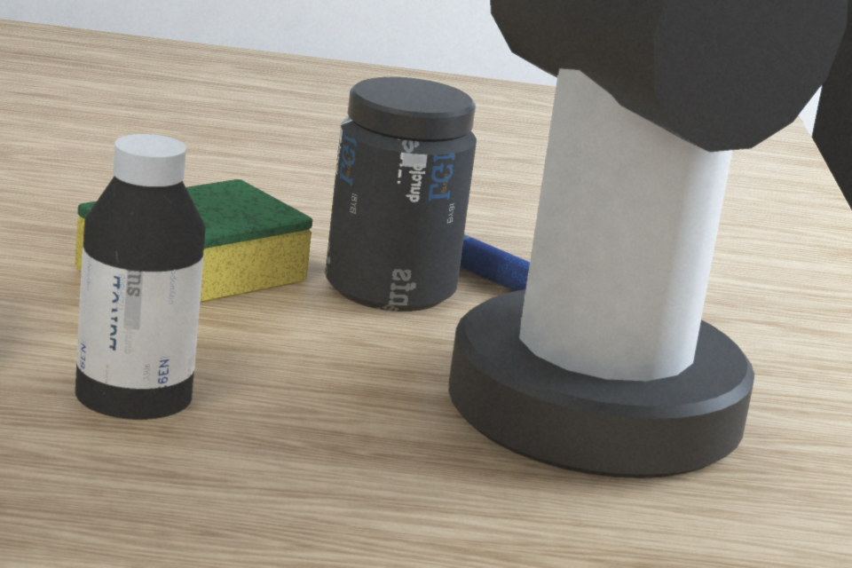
By my estimate, the bottle at [140, 286] is 807 mm from the camera.
The camera is separated from the jar at [401, 193] by 947 mm.
Comparing the point at [681, 374] with the point at [204, 25], the object at greater depth is the point at [204, 25].
In this image, the depth of the point at [424, 150] is roughly 942 mm.
Seen from the camera, the point at [656, 309] lies at a depth of 834 mm.
The depth of the point at [309, 393] is 876 mm.
